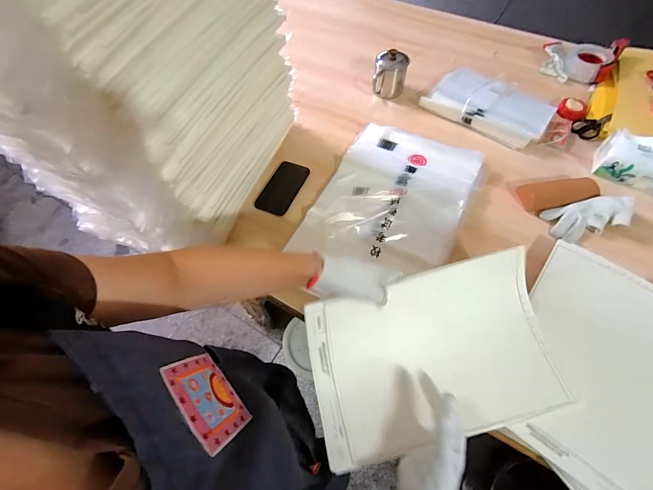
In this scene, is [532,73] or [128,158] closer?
[128,158]

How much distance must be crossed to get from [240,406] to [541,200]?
0.714m

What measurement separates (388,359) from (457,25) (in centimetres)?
111.7

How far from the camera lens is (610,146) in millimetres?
703

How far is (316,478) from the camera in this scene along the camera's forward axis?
1.447ft

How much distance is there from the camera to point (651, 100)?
81.3 centimetres

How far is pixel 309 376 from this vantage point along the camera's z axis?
1.120m

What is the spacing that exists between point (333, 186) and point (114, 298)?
51.9cm

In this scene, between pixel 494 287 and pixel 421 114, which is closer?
pixel 494 287

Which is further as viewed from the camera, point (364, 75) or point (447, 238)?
point (364, 75)

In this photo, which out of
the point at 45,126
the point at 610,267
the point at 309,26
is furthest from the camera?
the point at 309,26

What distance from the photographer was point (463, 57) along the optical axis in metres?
0.993

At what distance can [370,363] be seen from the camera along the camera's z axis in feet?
1.652

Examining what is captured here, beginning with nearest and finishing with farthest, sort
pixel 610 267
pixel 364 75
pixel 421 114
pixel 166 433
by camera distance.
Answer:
pixel 166 433, pixel 610 267, pixel 421 114, pixel 364 75

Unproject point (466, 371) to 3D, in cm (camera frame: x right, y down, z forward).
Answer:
(21.7, 19.6, 49.6)

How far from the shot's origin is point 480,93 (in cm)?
82.5

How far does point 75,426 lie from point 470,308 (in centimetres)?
49.9

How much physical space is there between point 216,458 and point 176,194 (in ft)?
1.258

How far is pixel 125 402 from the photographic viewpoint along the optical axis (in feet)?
0.703

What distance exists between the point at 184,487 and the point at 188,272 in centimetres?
24.0

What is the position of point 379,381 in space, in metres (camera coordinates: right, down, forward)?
(0.082, 0.211, 0.494)

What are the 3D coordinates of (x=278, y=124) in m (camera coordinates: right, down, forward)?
(-0.108, -0.272, 0.721)

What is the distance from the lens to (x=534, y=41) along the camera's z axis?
0.985 meters
